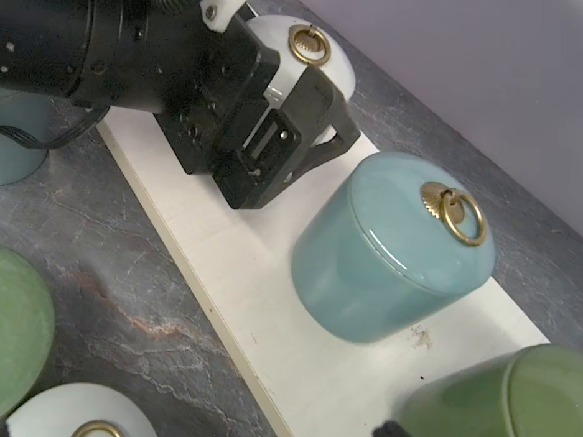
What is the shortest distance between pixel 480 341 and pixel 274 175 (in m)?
0.20

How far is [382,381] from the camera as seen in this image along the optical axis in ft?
0.84

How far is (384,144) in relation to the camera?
0.50 metres

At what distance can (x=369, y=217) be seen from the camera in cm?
21.1

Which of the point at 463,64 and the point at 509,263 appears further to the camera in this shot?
the point at 463,64

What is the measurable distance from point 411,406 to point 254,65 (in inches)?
7.21

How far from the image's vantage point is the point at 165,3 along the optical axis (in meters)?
0.14

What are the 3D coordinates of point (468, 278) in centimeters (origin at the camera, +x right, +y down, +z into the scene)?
(7.3, 2.4, 21.0)

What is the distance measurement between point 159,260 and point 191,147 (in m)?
0.14

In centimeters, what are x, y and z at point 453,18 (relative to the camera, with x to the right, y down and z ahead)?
(17.1, -21.0, 52.7)

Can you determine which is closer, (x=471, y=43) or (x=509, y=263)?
(x=509, y=263)

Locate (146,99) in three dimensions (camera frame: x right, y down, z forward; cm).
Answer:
(-6.0, -4.6, 16.2)

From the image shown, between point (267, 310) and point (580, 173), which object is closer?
point (267, 310)

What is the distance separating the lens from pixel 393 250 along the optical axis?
0.20m

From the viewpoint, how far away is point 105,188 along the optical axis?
30.7 centimetres

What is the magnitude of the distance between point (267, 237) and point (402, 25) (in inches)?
15.29

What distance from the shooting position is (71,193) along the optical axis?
291 mm

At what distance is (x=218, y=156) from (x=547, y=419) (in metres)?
0.16

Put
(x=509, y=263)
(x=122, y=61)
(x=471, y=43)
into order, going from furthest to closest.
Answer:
(x=471, y=43), (x=509, y=263), (x=122, y=61)

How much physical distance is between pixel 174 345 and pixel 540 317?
1.141 feet

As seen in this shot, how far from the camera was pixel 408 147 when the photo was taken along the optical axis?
1.682 ft

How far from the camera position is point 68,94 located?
140 mm

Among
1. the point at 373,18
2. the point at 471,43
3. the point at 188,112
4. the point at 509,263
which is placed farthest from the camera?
the point at 373,18
